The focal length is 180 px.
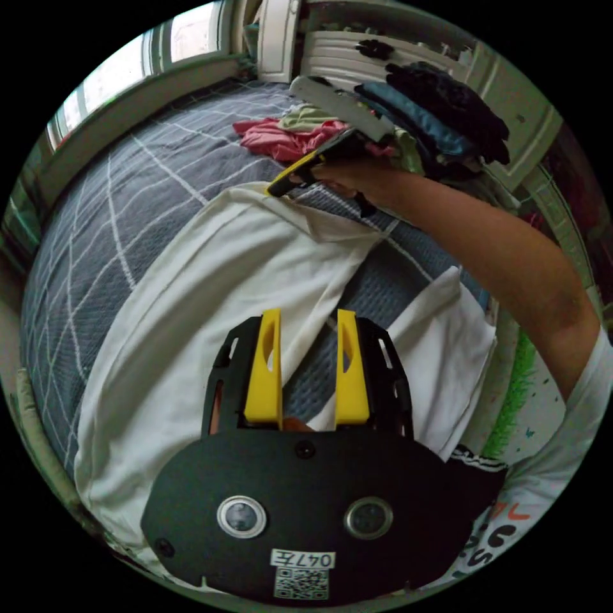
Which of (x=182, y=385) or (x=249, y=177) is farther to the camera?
(x=249, y=177)

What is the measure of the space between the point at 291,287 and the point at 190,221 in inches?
8.88

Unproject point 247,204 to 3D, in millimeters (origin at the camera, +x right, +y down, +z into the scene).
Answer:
(-108, -191, 277)

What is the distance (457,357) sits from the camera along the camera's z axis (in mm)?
237

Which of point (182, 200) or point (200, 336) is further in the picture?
point (182, 200)

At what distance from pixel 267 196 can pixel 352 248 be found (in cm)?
17.4

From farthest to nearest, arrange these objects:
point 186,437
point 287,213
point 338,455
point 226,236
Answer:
1. point 287,213
2. point 226,236
3. point 186,437
4. point 338,455

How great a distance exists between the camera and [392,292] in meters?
0.259

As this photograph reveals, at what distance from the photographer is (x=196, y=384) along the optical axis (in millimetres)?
171

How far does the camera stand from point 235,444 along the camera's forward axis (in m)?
0.046

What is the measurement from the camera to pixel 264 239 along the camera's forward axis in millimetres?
256

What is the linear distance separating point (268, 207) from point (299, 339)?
229mm

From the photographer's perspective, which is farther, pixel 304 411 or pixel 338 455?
pixel 304 411

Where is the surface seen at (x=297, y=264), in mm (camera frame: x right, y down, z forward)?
(-16, -69, 254)

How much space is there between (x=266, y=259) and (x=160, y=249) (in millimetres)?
196

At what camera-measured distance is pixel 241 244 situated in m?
0.244

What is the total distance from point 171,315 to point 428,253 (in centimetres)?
44.0

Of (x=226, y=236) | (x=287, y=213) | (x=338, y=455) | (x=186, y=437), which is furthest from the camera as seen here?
(x=287, y=213)

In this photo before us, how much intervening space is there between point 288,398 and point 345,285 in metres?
0.167

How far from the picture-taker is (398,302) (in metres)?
0.255

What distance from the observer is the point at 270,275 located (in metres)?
0.242

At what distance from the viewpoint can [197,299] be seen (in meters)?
0.210

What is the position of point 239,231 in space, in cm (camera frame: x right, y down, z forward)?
(-10.5, -12.3, 24.8)
